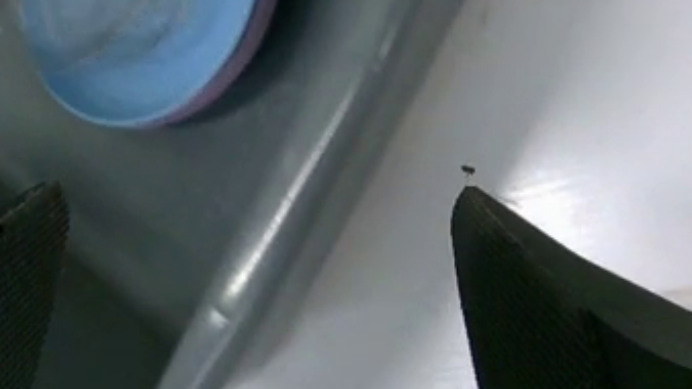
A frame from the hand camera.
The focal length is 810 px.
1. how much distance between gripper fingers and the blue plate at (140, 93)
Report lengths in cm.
36.4
